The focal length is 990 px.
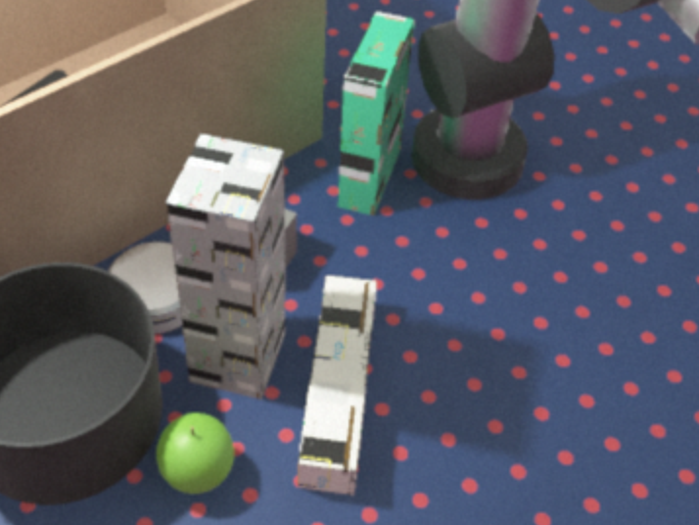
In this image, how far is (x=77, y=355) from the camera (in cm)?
86.8

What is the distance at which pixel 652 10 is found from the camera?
1236 mm

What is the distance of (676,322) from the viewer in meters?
0.928

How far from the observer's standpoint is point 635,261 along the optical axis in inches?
38.28

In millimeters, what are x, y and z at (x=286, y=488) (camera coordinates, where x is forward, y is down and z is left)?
(804, 178, 51)

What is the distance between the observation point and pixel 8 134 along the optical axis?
0.764 meters

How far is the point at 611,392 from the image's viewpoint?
0.877 meters

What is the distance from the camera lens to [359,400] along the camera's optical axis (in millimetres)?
813

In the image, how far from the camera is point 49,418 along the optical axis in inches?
32.57

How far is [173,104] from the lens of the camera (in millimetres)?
872
